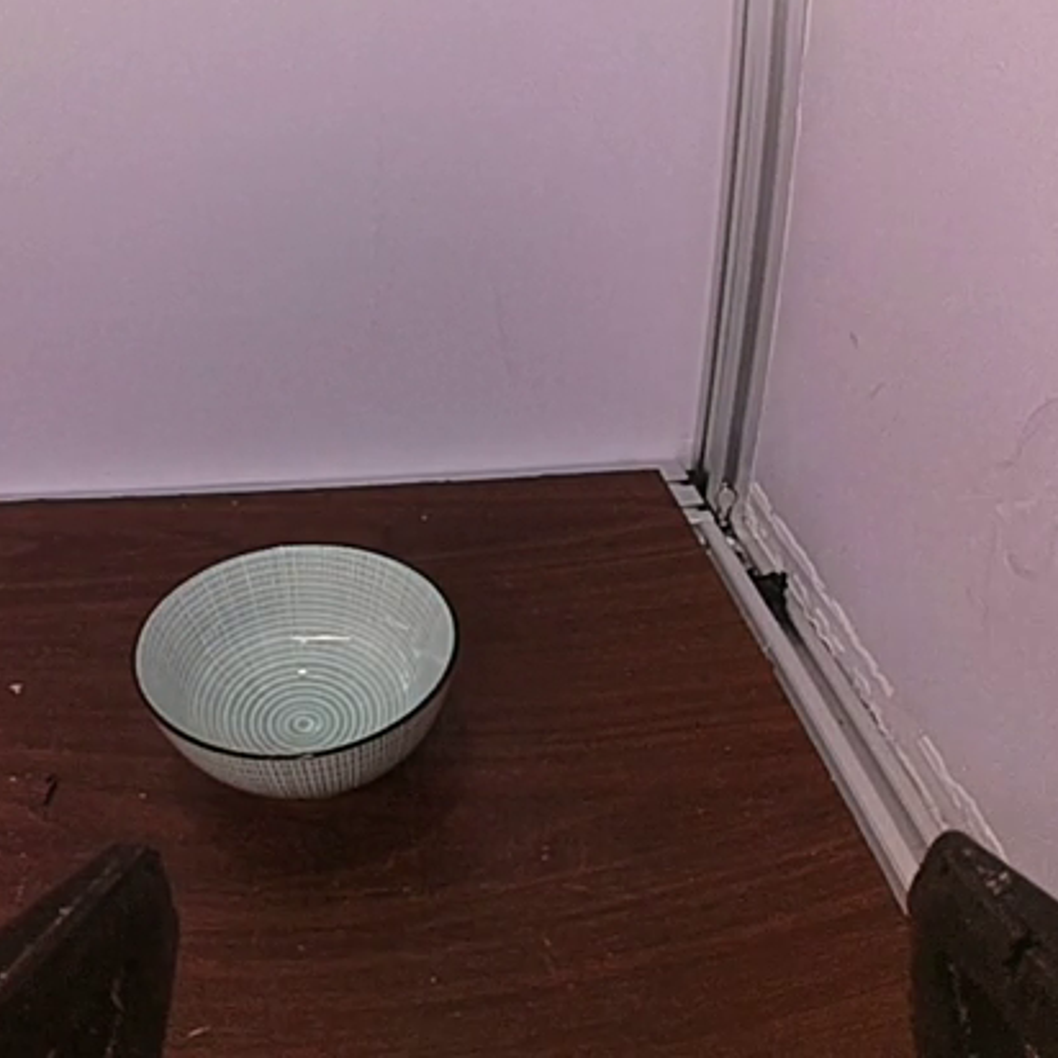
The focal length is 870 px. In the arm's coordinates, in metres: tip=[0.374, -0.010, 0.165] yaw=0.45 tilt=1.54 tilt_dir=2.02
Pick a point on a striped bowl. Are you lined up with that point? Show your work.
Striped bowl: pixel (296, 668)
Spot straight below the gripper: below the picture
Gap right in the picture: about -0.087 m
Gap up in the picture: about 0.184 m
Picture right, in the arm's axes = (cos(yaw), sin(yaw)) = (cos(0.45), sin(0.45)) = (0.900, 0.435)
Picture up, in the arm's axes = (-sin(yaw), cos(yaw)) = (-0.435, 0.900)
Move = gap right * picture right + gap up * picture up = -0.087 * (0.900, 0.435) + 0.184 * (-0.435, 0.900) = (-0.158, 0.128) m
New position = tip + move = (0.374, -0.010) + (-0.158, 0.128) = (0.216, 0.118) m
Distance to move = sqrt((-0.158)^2 + 0.128^2) = 0.203 m
Lined up (within 0.02 m)? 0.203 >= 0.02, so no
